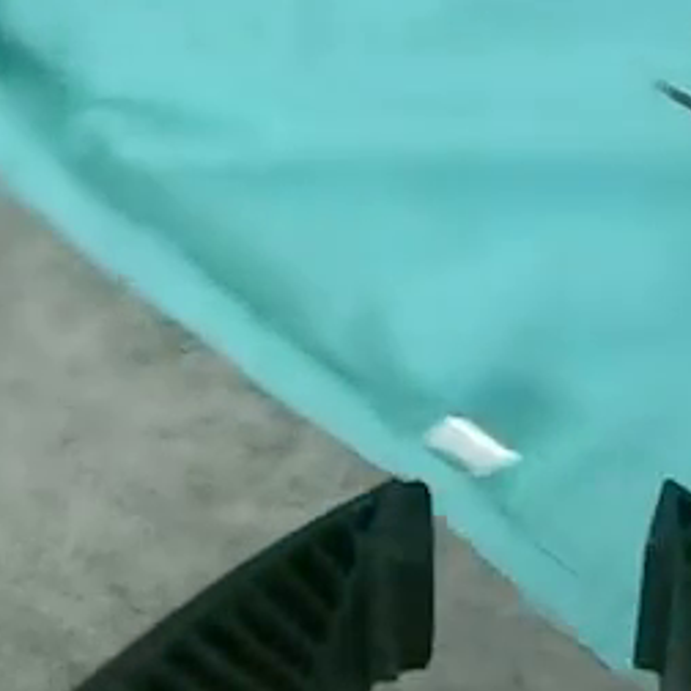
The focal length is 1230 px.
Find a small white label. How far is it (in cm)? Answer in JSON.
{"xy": [456, 440], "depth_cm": 25.1}
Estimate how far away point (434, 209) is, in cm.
24.1
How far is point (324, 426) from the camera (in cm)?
24.9
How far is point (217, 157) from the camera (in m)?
0.23
